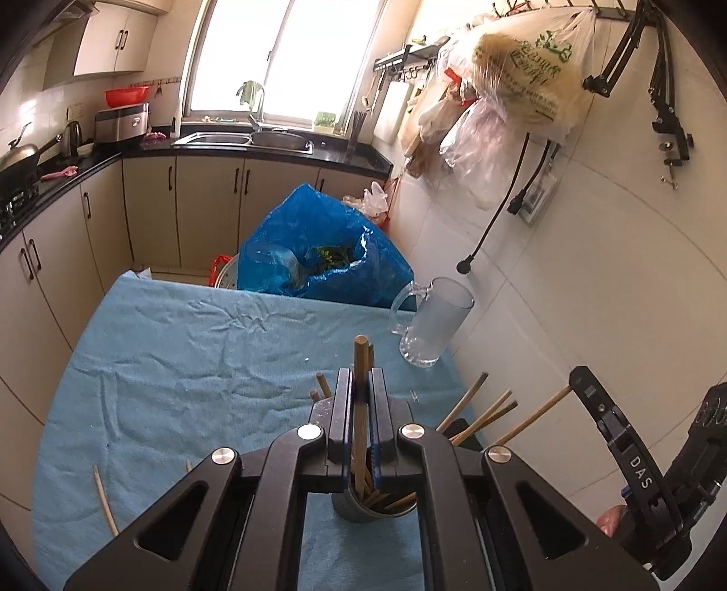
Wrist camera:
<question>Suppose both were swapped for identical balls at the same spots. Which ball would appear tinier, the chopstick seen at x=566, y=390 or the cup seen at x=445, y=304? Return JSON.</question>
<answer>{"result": "the cup"}</answer>
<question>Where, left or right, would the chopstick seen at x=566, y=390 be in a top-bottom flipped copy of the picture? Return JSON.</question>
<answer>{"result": "right"}</answer>
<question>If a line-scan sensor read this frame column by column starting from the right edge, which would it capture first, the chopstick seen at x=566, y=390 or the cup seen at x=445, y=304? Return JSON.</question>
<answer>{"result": "the chopstick"}</answer>
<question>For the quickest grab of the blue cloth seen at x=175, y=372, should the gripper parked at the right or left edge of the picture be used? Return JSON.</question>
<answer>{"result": "left"}</answer>
